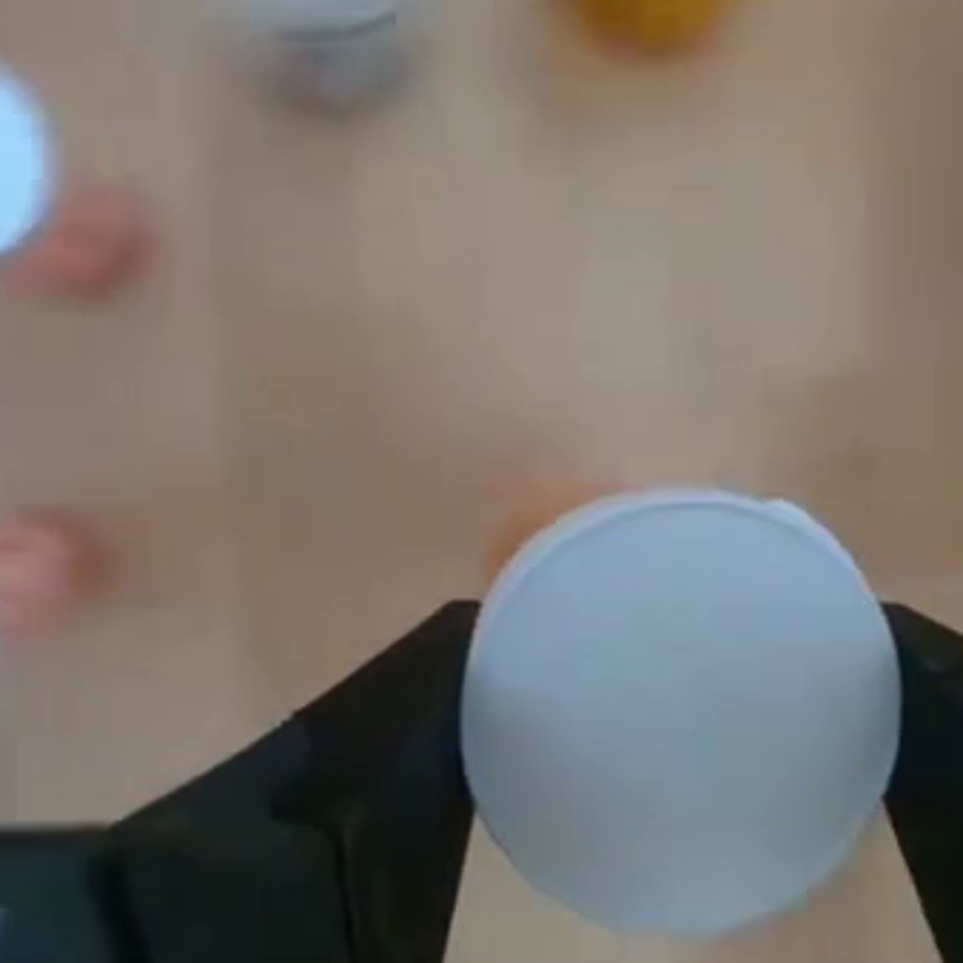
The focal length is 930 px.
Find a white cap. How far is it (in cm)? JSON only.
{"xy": [682, 673], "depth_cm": 9.1}
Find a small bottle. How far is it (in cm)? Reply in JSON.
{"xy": [354, 55], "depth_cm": 17.3}
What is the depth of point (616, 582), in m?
0.091
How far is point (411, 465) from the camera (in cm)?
19.0
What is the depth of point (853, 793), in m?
0.093
